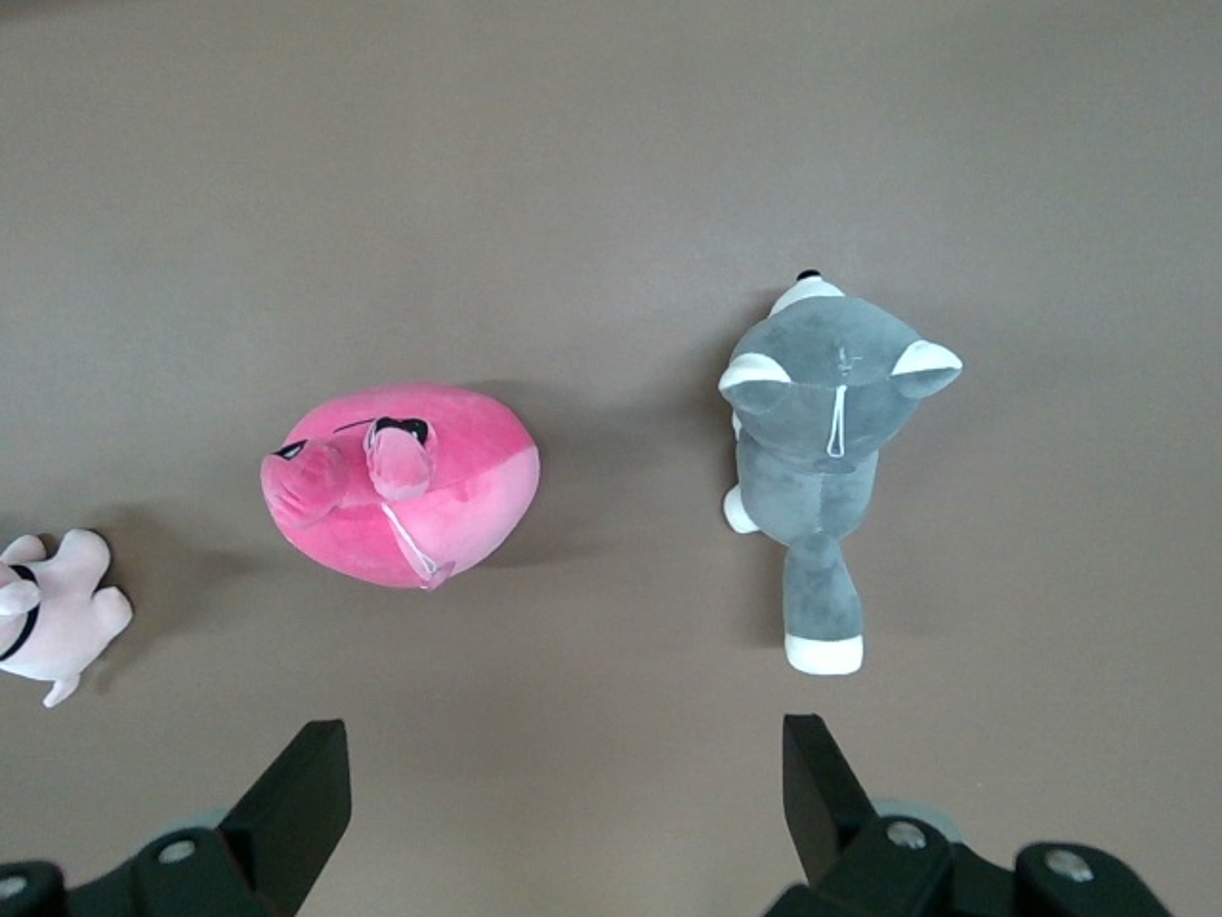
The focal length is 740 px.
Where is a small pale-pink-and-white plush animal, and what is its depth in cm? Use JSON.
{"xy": [54, 616], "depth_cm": 57.5}
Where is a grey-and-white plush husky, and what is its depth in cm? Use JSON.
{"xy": [825, 444], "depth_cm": 45.5}
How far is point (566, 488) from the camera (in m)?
0.609
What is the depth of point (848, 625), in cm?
50.4
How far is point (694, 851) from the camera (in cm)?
65.1
